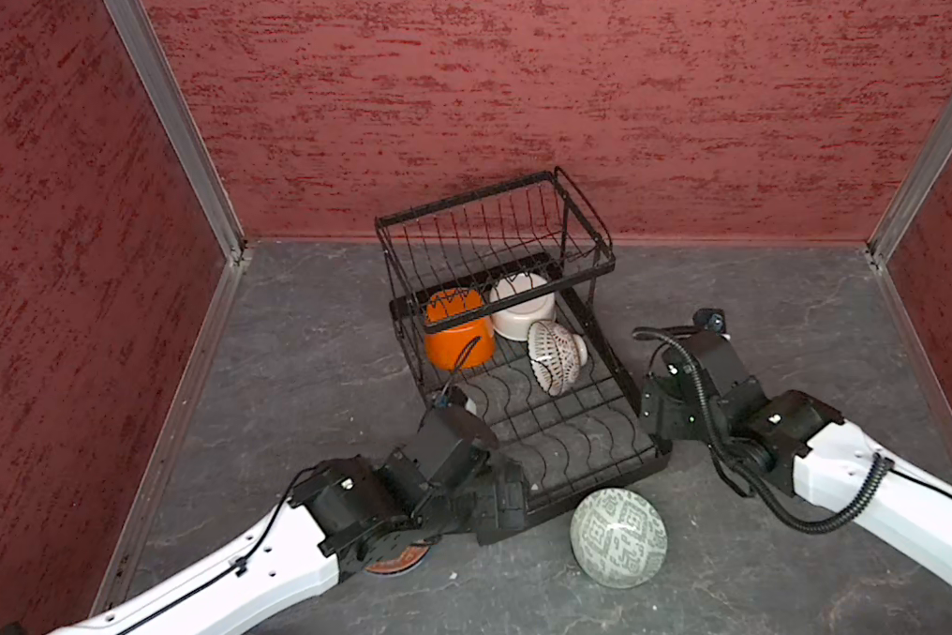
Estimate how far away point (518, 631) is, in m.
0.819
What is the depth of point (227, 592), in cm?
46.5
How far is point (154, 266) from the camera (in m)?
1.016
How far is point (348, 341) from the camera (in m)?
1.102
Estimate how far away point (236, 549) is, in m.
0.483
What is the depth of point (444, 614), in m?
0.831
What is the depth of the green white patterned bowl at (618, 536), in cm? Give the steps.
Edge pixels: (584, 570), (652, 502)
Actual size: about 11.8 cm
Apparent size = sqrt((652 - 584)^2 + (570 - 502)^2) = 96 px
Focal length: about 680 px
Distance from the camera = focal length * actual size / apparent size = 680 * 11.8 / 96 = 83.6 cm
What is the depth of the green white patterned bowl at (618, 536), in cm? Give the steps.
Edge pixels: (582, 500), (655, 573)
Actual size: about 12.2 cm
Apparent size = sqrt((655 - 582)^2 + (573 - 500)^2) = 103 px
Distance from the camera = focal length * actual size / apparent size = 680 * 12.2 / 103 = 80.5 cm
